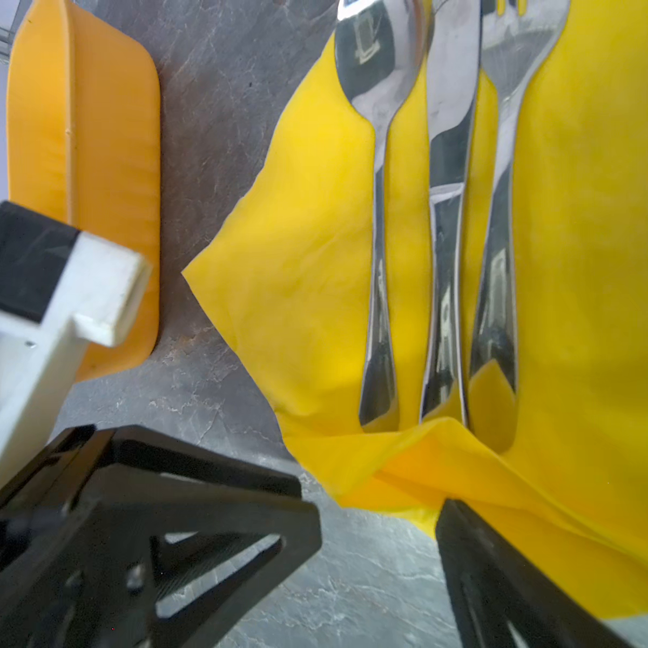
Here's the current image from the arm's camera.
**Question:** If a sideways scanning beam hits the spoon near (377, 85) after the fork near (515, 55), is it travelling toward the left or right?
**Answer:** Left.

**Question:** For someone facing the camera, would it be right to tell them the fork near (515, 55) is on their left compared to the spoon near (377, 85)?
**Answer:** Yes.

